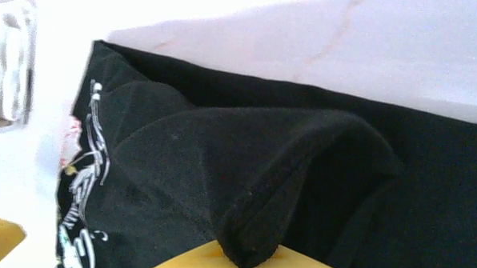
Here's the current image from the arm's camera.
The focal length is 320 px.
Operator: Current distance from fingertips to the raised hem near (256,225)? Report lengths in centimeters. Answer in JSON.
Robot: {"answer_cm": 2.0}
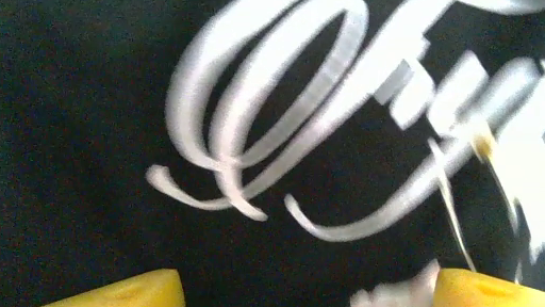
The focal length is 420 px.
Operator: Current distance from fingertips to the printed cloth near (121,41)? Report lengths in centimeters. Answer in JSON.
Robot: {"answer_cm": 6.6}
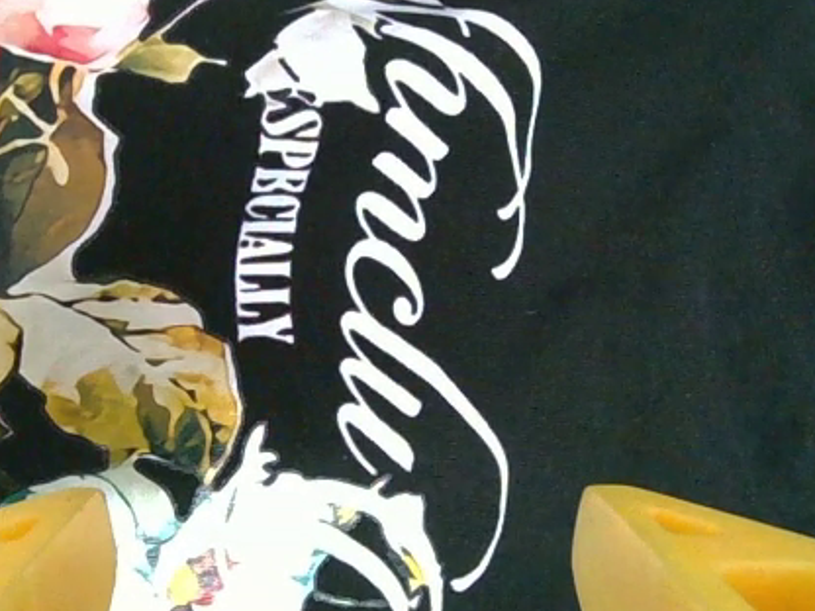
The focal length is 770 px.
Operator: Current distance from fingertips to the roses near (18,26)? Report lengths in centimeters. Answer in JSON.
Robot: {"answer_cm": 9.4}
